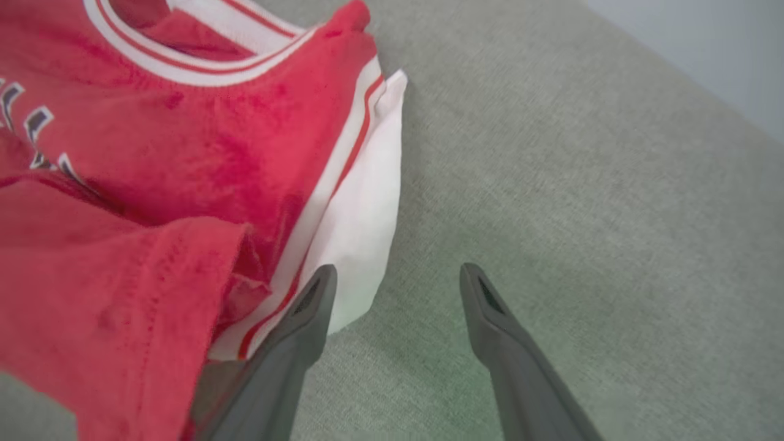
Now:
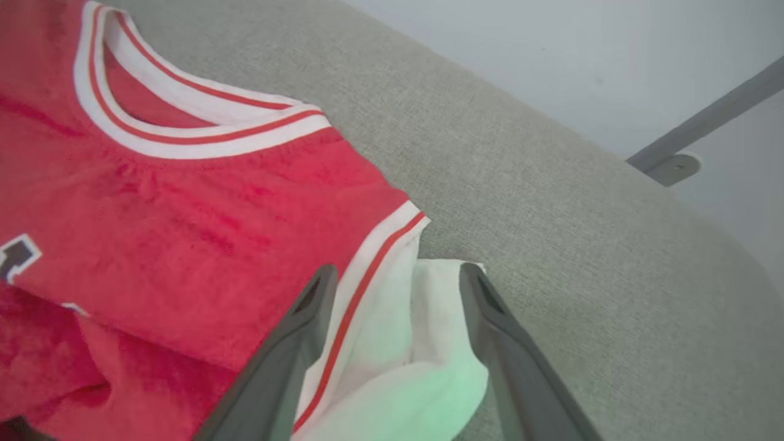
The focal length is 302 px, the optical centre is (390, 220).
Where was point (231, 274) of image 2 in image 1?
hidden
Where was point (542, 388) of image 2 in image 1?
on the gripper
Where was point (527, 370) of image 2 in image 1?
on the gripper
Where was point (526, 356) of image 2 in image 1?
on the gripper
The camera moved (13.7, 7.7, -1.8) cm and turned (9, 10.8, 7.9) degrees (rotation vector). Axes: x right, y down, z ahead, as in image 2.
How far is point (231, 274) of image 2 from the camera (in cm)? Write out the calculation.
Match in image 1: hidden, so can't triangulate
Estimated depth ≈ 15.4 cm
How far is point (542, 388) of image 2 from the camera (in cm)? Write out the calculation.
Match in image 1: it moves with the camera, so can't triangulate
Estimated depth ≈ 6.2 cm
